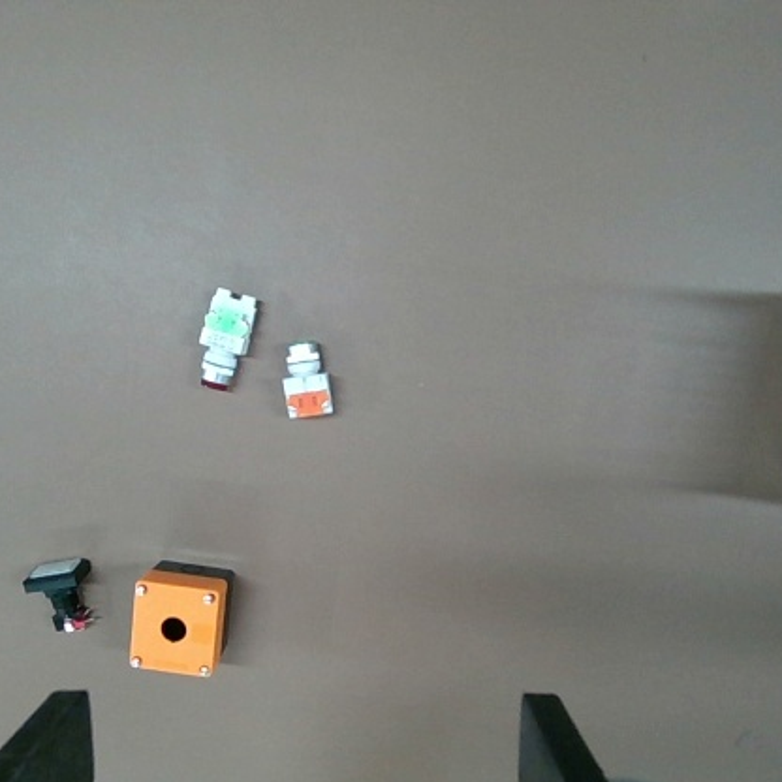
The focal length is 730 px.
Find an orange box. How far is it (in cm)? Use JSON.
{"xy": [181, 602], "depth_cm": 60.7}
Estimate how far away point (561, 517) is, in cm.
64.5
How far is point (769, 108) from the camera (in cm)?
59.0
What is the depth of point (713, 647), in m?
0.655
